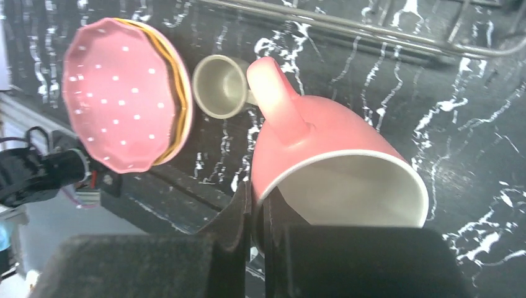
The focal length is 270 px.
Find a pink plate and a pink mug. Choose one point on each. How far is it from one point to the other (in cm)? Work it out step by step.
Pink plate: pixel (115, 85), depth ≈ 33.5 cm
Pink mug: pixel (344, 179), depth ≈ 17.1 cm
Gap in the image plane ≈ 25.8 cm
Depth gap = 33.5 - 17.1 = 16.4 cm
Total distance = √(gap in the image plane² + depth gap²) = √(25.8² + 16.4²) = 30.6 cm
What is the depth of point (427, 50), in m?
0.24
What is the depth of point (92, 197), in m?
0.51
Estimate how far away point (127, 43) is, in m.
0.31
